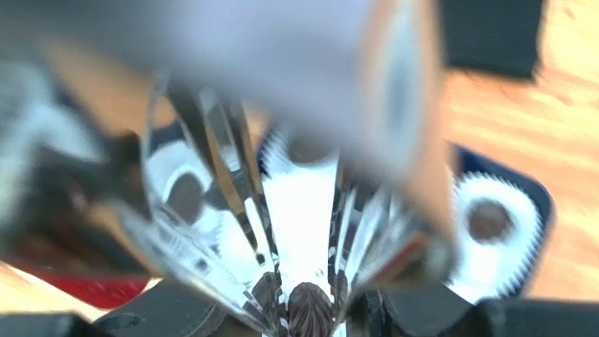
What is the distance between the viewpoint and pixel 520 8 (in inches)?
16.18

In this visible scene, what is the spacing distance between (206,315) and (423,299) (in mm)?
33

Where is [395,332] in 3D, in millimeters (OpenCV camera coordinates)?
(12, 20, 66)

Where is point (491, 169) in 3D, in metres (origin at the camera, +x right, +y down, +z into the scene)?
(0.129, 0.001, 0.359)

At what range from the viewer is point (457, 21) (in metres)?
0.413

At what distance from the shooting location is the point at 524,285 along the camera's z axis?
1.106 ft

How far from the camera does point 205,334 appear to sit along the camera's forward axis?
69 mm

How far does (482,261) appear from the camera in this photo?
0.343m

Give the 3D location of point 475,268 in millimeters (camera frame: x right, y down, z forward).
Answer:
(112, 63, 342)

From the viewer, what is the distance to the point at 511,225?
0.343 m

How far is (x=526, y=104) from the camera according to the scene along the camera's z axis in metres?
0.399

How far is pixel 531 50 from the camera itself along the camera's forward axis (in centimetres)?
39.5

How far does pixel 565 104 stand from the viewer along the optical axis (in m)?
0.397
